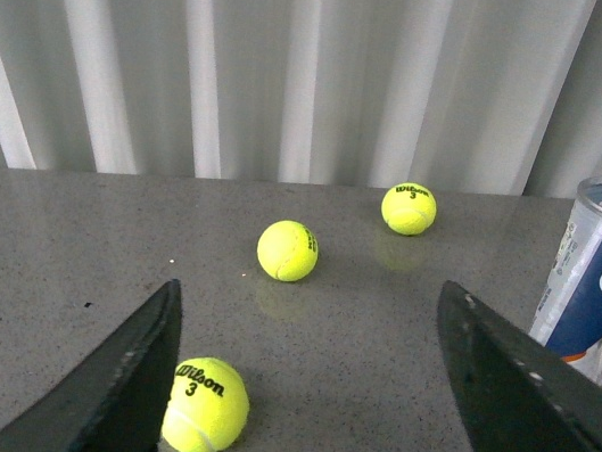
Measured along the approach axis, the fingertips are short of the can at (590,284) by 14.2 cm.
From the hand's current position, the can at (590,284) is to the right.
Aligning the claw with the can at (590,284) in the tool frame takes 19.6 cm to the right and 11.5 cm down.
